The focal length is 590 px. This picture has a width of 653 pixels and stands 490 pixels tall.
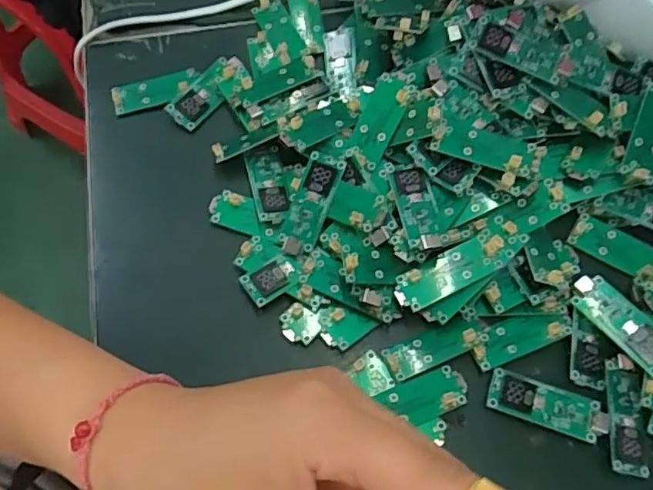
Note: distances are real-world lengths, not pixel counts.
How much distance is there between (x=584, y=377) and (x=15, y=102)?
112.6 cm

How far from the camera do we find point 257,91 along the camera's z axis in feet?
1.059

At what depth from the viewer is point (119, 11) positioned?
35.0 cm

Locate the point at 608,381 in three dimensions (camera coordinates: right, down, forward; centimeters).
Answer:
(12.7, 6.2, 26.5)

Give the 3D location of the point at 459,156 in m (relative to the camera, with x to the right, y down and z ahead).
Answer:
(0.063, -0.042, 0.278)

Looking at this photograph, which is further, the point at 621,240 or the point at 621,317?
the point at 621,240

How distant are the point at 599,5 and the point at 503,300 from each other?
167 mm

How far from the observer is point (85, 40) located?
0.348 m

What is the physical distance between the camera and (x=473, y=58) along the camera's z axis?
29.1cm

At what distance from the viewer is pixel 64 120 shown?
1045mm

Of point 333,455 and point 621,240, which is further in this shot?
point 621,240

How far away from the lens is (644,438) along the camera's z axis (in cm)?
25.6

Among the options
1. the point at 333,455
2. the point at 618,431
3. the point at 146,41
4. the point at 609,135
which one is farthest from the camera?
the point at 146,41

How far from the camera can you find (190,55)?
0.346 meters

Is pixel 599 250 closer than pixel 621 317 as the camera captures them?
No

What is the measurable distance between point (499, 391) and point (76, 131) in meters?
0.978

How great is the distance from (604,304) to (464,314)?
6.4 centimetres

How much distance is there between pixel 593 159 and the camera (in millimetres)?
288

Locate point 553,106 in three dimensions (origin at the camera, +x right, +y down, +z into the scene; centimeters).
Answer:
(11.0, -6.7, 28.4)

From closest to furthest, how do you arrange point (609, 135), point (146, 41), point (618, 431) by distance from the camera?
point (618, 431) → point (609, 135) → point (146, 41)

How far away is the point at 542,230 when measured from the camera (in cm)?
28.5

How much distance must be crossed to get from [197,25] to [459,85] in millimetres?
167

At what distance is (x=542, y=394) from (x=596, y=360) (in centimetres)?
3.1
